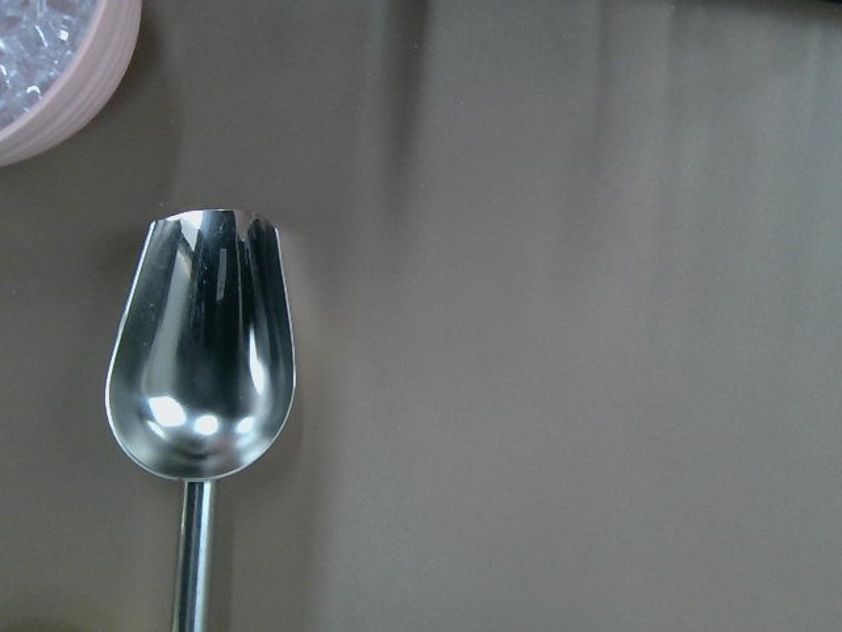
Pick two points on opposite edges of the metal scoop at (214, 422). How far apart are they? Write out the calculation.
Physical size ≈ 9.0 cm
Endpoints: (106, 396), (275, 437)
Size in pixels = sqrt((275 - 106)^2 + (437 - 396)^2) = 174 px
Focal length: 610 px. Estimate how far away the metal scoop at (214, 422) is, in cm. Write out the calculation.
Distance = focal length * physical size / size in pixels = 610 * 9.0 / 174 = 31.6 cm
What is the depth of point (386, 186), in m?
0.35
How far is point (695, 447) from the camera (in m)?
0.36
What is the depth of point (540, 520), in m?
0.36
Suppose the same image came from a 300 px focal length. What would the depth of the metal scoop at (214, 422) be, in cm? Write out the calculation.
Distance = focal length * physical size / size in pixels = 300 * 9.0 / 174 = 15.5 cm
